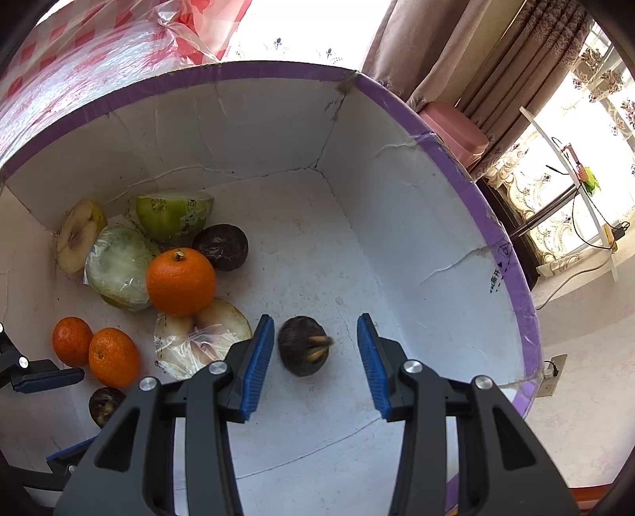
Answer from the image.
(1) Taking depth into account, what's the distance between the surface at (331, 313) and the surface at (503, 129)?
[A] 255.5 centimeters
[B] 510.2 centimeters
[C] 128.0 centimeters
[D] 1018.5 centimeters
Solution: [C] 128.0 centimeters
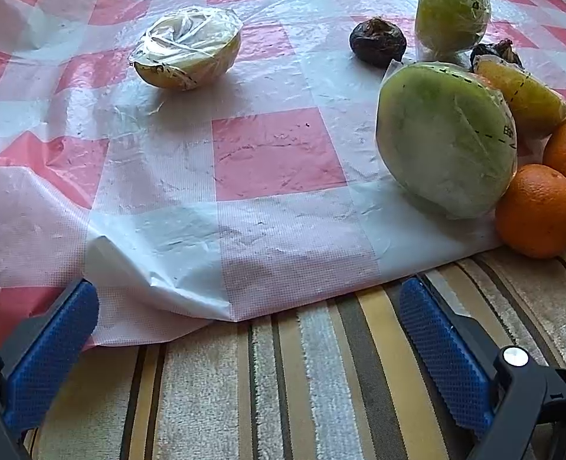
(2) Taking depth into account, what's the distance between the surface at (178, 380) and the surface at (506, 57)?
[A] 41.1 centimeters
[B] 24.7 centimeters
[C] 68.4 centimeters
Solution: [B] 24.7 centimeters
